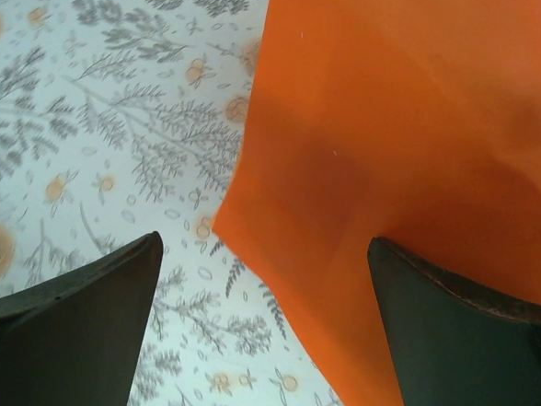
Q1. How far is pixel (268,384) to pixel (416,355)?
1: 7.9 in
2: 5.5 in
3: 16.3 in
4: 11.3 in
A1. 2

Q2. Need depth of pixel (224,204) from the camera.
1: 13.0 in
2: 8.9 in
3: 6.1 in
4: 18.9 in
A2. 2

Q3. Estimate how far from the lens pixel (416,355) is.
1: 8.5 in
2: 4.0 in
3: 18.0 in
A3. 2

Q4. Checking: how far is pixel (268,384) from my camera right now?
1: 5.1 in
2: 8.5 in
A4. 2

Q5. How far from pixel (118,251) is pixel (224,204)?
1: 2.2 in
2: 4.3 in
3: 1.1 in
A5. 2

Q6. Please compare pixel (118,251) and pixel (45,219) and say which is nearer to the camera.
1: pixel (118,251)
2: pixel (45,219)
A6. 1

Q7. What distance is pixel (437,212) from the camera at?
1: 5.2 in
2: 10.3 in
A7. 1

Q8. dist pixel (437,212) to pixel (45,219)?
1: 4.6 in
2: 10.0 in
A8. 2

